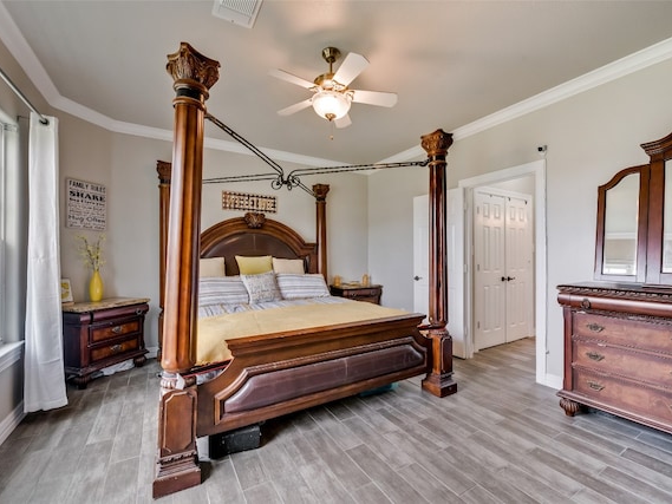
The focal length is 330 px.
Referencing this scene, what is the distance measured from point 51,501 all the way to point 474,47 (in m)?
3.68

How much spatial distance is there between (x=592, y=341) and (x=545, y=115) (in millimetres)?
2073

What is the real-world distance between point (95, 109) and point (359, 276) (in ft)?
13.2

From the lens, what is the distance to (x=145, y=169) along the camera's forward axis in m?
3.85

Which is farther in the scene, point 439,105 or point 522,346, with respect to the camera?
point 522,346

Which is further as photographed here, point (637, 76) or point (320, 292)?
point (320, 292)

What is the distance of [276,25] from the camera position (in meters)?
2.11

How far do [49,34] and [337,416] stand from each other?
338cm

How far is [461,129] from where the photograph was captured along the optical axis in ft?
12.5

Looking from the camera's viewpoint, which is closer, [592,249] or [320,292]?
[592,249]

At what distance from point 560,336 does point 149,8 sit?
13.2ft

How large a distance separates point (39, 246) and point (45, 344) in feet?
2.42

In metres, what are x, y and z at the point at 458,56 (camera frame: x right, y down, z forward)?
(0.92, -1.46, 2.45)

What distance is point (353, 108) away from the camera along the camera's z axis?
3319 mm

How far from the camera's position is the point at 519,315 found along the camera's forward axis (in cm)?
472

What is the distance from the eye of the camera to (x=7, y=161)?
2378mm

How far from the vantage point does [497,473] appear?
1.83 metres

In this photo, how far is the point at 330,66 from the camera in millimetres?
2518

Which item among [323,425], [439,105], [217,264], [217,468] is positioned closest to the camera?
[217,468]

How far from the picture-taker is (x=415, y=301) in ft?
14.9

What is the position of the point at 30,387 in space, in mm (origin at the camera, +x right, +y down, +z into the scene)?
(-2251, 1000, 2390)

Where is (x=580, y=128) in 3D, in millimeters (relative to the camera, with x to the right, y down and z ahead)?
(2117, -1072, 2853)

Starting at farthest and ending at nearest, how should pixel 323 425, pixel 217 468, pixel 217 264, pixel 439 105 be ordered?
pixel 217 264, pixel 439 105, pixel 323 425, pixel 217 468
